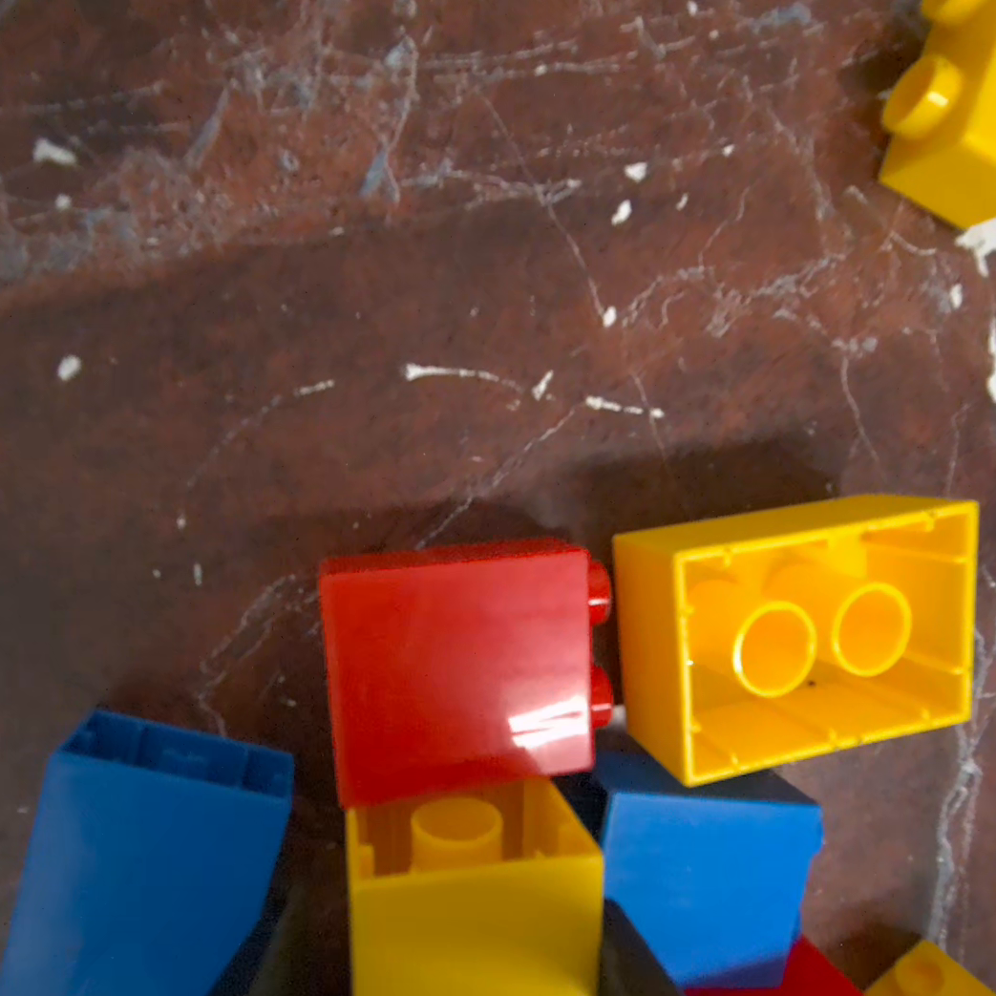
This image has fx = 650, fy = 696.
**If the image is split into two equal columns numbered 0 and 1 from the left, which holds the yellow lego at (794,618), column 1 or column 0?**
column 1

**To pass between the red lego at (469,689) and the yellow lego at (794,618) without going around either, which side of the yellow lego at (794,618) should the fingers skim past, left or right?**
left

